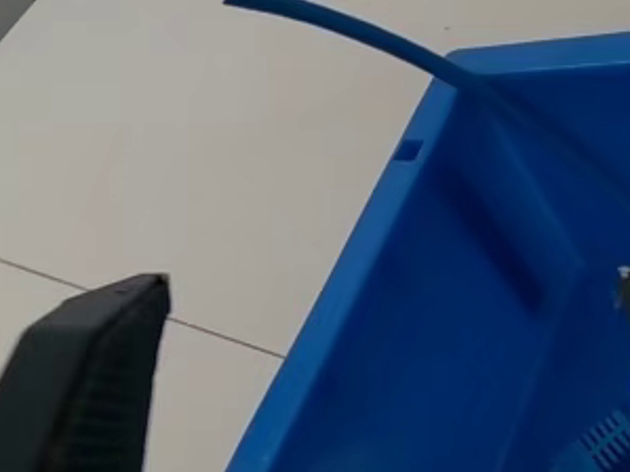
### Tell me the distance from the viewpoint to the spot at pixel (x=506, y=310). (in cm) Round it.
22 centimeters

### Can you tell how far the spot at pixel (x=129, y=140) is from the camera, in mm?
502 millimeters

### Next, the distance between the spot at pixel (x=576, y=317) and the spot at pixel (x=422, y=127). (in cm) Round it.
7 centimeters

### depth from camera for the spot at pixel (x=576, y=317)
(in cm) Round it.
23 centimeters

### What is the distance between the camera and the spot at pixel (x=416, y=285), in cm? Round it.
20 centimeters

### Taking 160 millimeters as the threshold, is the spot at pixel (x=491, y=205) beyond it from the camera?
yes

